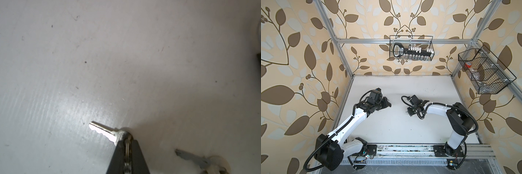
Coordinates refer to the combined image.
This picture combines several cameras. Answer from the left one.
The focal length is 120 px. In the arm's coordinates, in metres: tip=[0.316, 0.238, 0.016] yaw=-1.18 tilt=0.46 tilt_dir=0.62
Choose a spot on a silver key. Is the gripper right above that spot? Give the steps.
Silver key: at (102, 131)
Spot straight below the gripper: (127, 141)
Offset right in the image ≈ -0.021 m
Offset up in the image ≈ 0.007 m
Image right, in the arm's axes = (cos(yaw), sin(yaw)) = (cos(-1.18), sin(-1.18)) = (0.381, -0.925)
Image up, in the arm's axes = (-sin(yaw), cos(yaw)) = (0.925, 0.381)
Move = offset right × image right + offset up × image up = -0.021 × (0.381, -0.925) + 0.007 × (0.925, 0.381) = (-0.002, 0.022) m
New position = tip + move = (0.316, 0.238) + (-0.002, 0.022) = (0.314, 0.260) m
Length of the move = √((-0.002)² + 0.022²) = 0.022 m
Lined up (within 0.02 m)? 0.022 ≥ 0.02, so no
